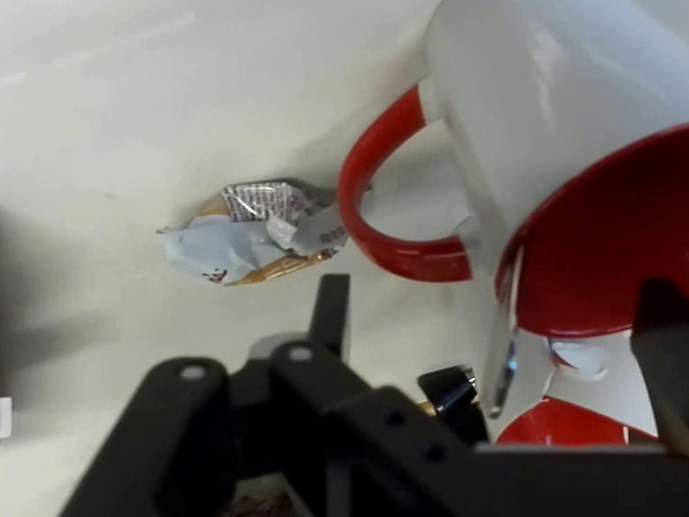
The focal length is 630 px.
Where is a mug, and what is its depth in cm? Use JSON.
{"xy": [635, 170], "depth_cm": 20.7}
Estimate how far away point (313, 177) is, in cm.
28.0
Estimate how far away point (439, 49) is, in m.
0.223
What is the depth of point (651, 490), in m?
0.088
